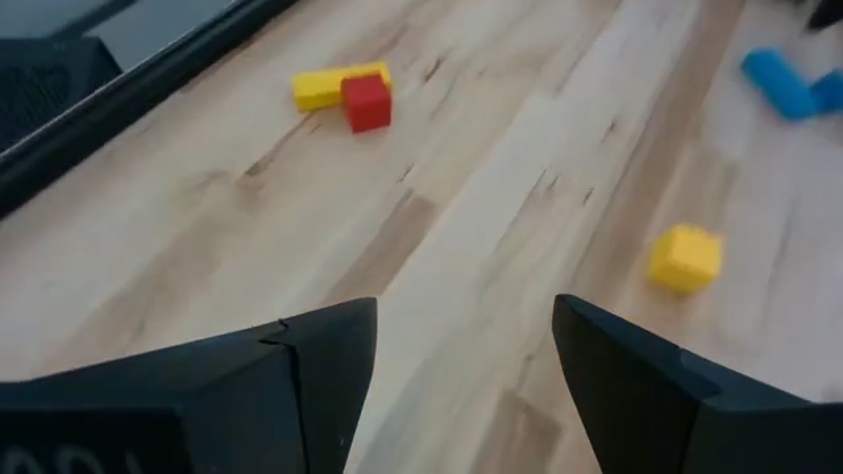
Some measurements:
Q1. To move the yellow cube at (686, 257) away from the middle of the image, do I slide it left or right?
A1. right

Q2. A bar sliding in from the left side of the image would reach which one last, the yellow block at (318, 94) or the yellow cube at (686, 257)?
A2. the yellow cube

Q3. Rotate this image 180 degrees: would the red cube at (366, 96) then appear higher than the yellow cube at (686, 257)?
A3. no

